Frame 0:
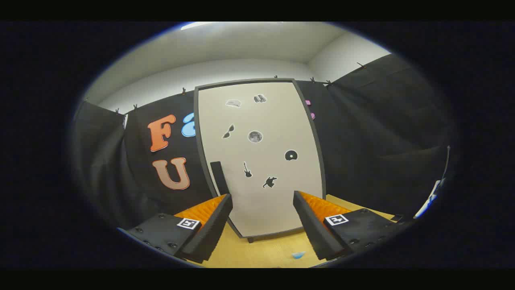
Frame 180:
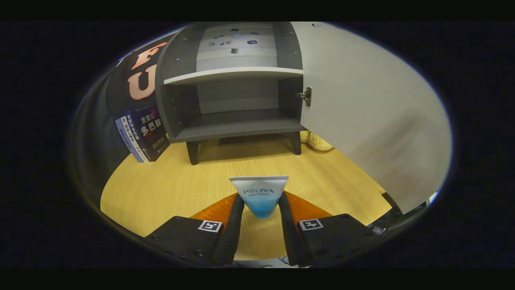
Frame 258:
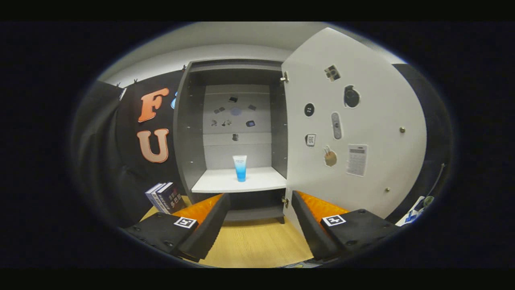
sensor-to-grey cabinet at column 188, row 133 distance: 444 mm
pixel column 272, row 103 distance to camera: 664 mm
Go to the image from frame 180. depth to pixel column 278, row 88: 568 mm
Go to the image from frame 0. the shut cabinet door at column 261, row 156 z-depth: 415 mm
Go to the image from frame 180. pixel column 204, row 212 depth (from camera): 95 mm
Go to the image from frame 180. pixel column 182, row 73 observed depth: 304 mm
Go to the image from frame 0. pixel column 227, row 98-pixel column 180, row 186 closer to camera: Pixel column 227, row 98
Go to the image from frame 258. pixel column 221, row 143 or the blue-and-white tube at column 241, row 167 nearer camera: The blue-and-white tube at column 241, row 167
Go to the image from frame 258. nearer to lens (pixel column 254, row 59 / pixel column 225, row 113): Pixel column 254, row 59
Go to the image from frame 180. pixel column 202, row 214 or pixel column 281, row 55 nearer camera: Pixel column 202, row 214
